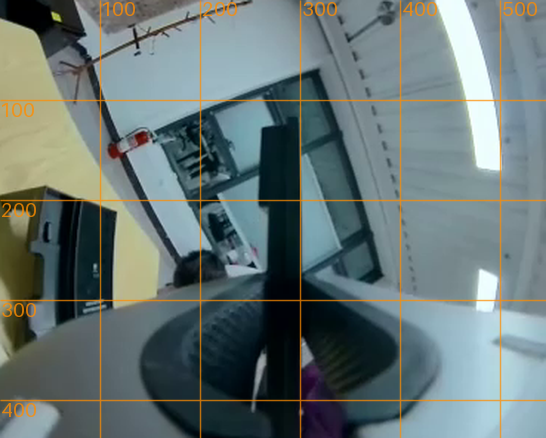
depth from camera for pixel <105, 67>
approximately 1.60 m
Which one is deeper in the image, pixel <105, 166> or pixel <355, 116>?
pixel <355, 116>
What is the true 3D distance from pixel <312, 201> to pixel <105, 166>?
approximately 2.39 m
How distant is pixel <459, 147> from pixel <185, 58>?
approximately 2.76 m
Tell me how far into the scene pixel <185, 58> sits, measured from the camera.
approximately 1.80 m
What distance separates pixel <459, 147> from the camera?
approximately 1.53 m
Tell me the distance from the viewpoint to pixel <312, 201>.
approximately 2.93 m
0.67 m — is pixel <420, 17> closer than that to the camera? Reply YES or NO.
NO
